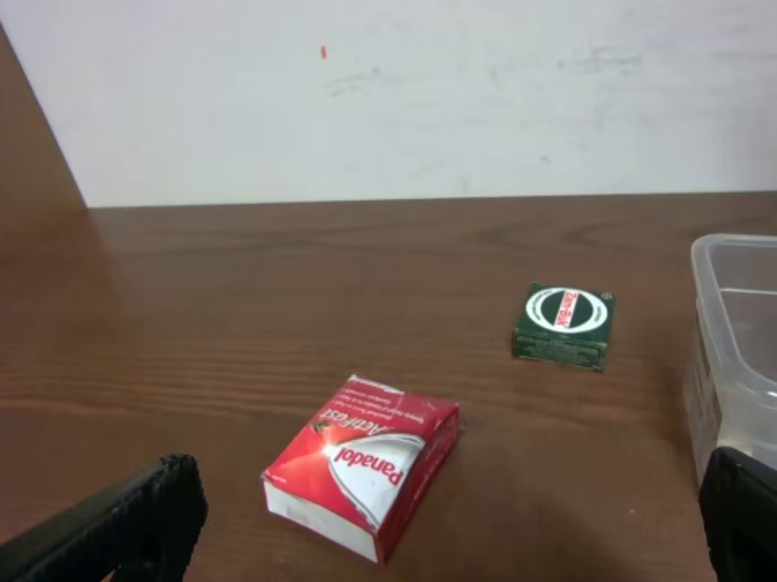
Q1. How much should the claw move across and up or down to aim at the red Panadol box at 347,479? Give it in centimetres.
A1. left 4.4cm, down 12.0cm

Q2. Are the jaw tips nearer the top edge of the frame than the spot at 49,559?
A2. yes

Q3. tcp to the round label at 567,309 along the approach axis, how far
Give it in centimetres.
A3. roughly 25.6cm

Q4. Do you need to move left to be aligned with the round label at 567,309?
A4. no

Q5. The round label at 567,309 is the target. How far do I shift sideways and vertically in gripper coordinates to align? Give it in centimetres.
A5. right 8.9cm, down 10.1cm

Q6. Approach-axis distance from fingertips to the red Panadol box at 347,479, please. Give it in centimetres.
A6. roughly 11.6cm

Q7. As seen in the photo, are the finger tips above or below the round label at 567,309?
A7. below

